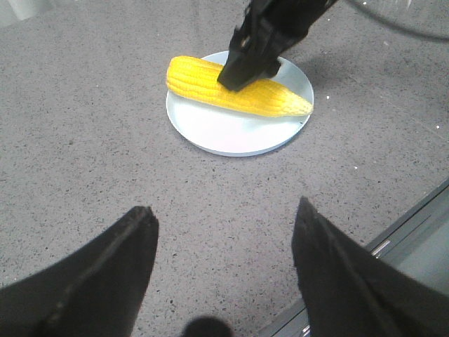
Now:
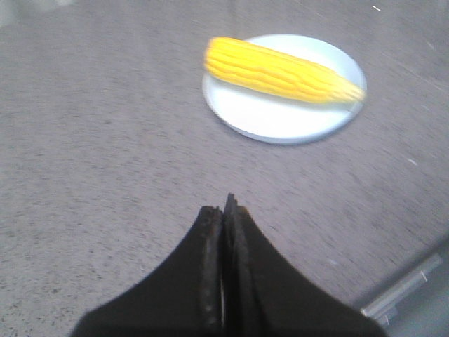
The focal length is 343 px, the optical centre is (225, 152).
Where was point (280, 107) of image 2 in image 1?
[238, 121]
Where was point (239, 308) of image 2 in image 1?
on the gripper
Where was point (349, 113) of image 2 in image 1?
[300, 125]
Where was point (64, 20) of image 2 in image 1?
[24, 36]
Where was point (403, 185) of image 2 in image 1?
[347, 191]
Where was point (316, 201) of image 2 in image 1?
[270, 210]
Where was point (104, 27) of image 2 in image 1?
[66, 42]
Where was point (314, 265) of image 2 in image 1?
[268, 271]
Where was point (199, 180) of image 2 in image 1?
[162, 196]
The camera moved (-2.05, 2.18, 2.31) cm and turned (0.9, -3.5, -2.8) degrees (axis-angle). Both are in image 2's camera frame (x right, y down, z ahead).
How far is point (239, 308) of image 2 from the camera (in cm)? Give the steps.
Match in image 1: it moves with the camera, so can't triangulate
Depth ≈ 7.5 cm
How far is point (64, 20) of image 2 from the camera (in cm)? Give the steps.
Match in image 1: (24, 36)
Lens distortion: small
Without the rotation = (24, 36) rotated by (-0.9, 3.5, 2.8) degrees = (58, 37)
Shift in y = 37 − 20 = 17 px
Pixels from centre = 37 − 152 = -115 px
Depth = (focal length × move down − pixels from centre × move ahead) ÷ shift = (343 × 2.18 − (-115) × 2.31) ÷ 17 = (747.74 − (-265.65)) ÷ 17 = 1013.39 ÷ 17 = 59.6 cm
